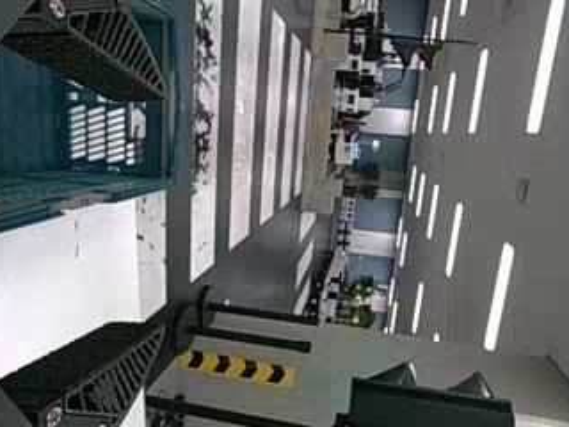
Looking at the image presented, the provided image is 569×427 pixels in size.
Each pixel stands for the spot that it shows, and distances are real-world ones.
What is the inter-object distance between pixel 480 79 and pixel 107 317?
6.39 m

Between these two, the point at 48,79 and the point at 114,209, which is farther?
the point at 114,209

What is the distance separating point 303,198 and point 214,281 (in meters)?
3.79

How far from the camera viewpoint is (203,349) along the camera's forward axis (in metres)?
2.74

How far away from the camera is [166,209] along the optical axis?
2301mm

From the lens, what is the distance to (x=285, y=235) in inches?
226.46

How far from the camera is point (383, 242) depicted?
565.22 inches

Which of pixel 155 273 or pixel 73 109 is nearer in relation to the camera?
pixel 73 109

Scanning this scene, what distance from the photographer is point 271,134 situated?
14.065 ft

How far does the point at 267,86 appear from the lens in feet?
12.84

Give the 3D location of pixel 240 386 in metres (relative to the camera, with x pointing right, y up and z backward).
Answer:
(-0.288, -1.172, -2.623)

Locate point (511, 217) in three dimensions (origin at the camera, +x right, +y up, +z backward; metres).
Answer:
(2.432, -0.048, -3.964)

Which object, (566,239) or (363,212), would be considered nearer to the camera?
(566,239)

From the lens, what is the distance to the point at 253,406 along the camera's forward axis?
2612mm

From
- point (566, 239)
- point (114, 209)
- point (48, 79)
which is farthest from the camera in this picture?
point (566, 239)

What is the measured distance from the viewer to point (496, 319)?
3950 millimetres

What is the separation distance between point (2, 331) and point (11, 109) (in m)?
0.25

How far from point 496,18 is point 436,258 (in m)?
4.24

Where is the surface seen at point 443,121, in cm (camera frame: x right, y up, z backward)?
(350.3, 201.6, -823.0)

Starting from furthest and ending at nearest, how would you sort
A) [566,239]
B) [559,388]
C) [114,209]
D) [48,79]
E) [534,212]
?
[534,212]
[566,239]
[559,388]
[114,209]
[48,79]

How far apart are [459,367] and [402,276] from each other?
29.110 feet

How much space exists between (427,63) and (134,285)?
627.5 cm

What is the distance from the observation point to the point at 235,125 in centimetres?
320.9
